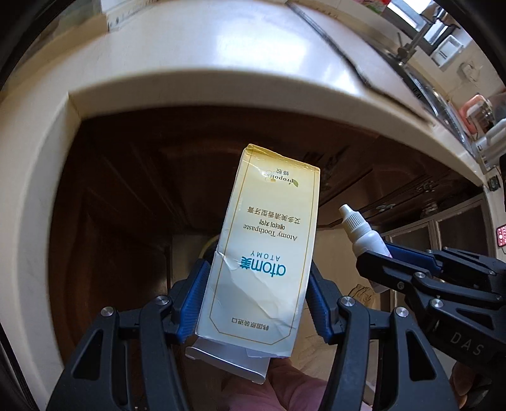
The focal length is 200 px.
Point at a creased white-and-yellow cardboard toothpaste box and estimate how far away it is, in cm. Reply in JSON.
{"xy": [255, 291], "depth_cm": 9.1}
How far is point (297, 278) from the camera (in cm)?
9.3
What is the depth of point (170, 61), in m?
0.108
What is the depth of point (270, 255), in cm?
9.6
